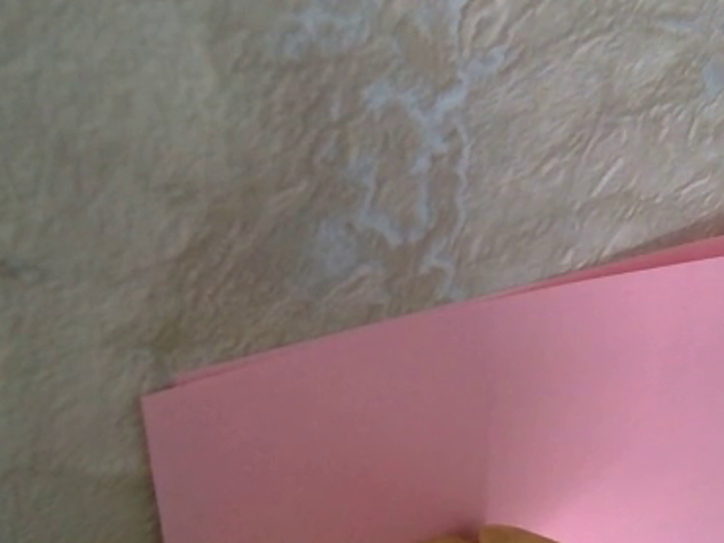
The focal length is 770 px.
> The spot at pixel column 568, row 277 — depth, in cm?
Estimated at 8.2 cm.
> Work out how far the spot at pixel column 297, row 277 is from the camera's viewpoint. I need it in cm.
Approximately 6.6 cm.
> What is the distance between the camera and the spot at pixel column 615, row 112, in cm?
About 7.6 cm from the camera.
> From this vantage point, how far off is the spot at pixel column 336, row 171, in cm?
The camera is 6.4 cm from the spot at pixel column 336, row 171.
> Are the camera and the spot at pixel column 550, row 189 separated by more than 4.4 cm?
yes
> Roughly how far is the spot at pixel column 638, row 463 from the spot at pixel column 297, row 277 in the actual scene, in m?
Around 0.061 m, point to point.
